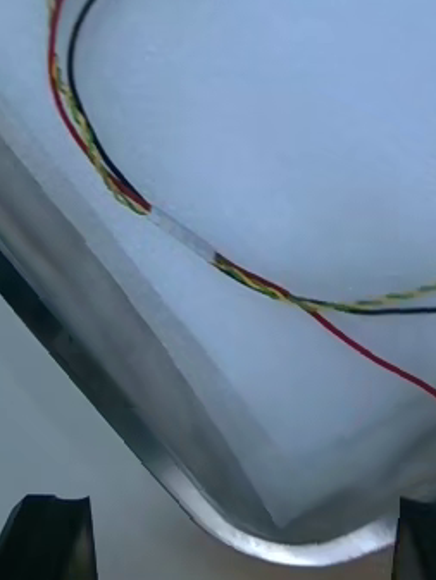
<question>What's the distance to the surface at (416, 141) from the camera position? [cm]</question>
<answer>18.1 cm</answer>
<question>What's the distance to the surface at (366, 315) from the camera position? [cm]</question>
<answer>20.5 cm</answer>
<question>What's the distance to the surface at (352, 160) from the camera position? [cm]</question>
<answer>18.7 cm</answer>
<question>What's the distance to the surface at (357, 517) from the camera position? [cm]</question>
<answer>21.2 cm</answer>
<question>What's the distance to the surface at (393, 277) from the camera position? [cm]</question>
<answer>19.8 cm</answer>
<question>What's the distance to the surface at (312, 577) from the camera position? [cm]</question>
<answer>26.6 cm</answer>
